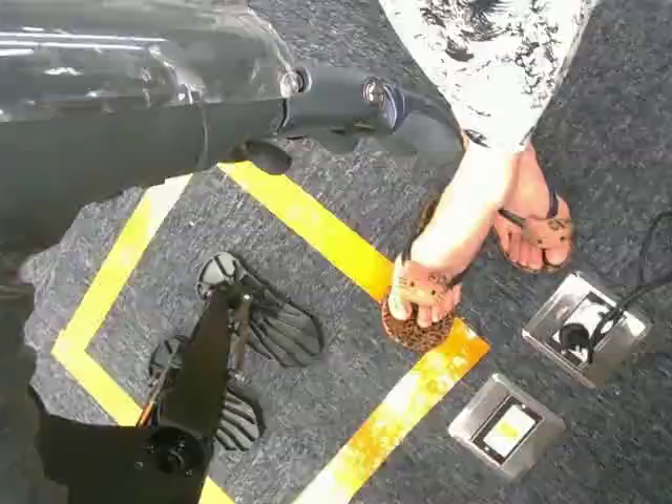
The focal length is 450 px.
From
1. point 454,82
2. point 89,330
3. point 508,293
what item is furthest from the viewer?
point 89,330

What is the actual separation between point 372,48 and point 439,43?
19.3cm

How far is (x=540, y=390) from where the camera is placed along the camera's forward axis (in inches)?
19.43

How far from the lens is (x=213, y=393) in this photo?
36.3 centimetres

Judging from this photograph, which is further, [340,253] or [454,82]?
[340,253]

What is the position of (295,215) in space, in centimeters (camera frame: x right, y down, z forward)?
(-5.2, -4.7, 58.3)

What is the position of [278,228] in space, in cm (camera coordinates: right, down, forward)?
(-7.4, -3.1, 59.2)

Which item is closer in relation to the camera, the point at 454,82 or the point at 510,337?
the point at 454,82

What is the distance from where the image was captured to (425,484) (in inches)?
21.26

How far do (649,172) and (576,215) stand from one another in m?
0.082

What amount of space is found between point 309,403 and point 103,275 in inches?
14.25

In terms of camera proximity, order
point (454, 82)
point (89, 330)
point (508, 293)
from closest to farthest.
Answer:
point (454, 82), point (508, 293), point (89, 330)

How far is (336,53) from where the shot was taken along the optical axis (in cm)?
55.9

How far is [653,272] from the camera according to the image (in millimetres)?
453

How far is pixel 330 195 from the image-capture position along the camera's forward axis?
0.571m

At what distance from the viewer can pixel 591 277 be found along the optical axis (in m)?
0.468

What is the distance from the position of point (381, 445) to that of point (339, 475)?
0.239 feet

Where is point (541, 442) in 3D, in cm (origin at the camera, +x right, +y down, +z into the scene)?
(23.2, 21.5, 49.4)

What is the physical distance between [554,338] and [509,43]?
31.5cm

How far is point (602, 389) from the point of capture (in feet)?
1.557

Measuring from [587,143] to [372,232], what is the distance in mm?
257

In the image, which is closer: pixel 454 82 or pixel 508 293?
pixel 454 82

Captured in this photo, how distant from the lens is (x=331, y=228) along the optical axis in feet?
1.872
